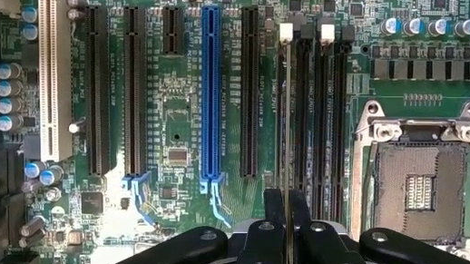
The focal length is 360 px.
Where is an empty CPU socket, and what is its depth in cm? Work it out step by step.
Pixel: (418, 192)
Opposite edges: (378, 189), (463, 193)
Size in pixels = sqrt((463 - 378)^2 + (193 - 189)^2) = 85 px
Real size ≈ 4.8 cm
Depth = focal length * real size / size in pixels = 360 * 4.8 / 85 = 20.3 cm
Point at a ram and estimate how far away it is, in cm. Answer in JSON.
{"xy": [286, 123], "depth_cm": 18.8}
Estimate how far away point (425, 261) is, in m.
0.09
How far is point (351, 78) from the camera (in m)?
0.20
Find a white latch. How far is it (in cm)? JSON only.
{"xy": [286, 33], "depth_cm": 17.6}
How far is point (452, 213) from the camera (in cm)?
19.8
